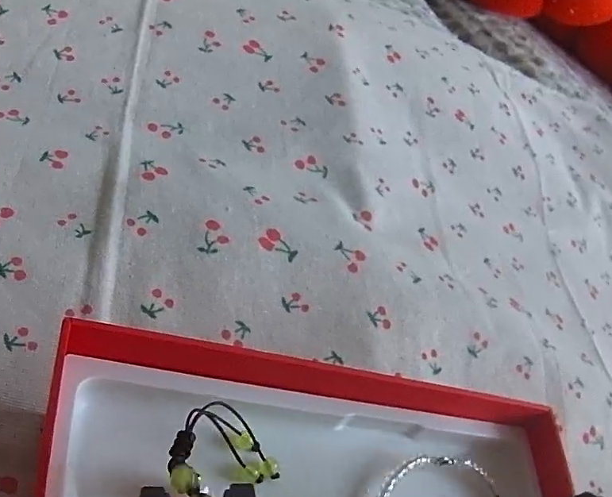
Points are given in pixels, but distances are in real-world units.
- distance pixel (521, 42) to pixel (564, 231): 14.8 inches
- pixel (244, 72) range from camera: 13.1 inches
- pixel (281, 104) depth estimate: 13.1 inches
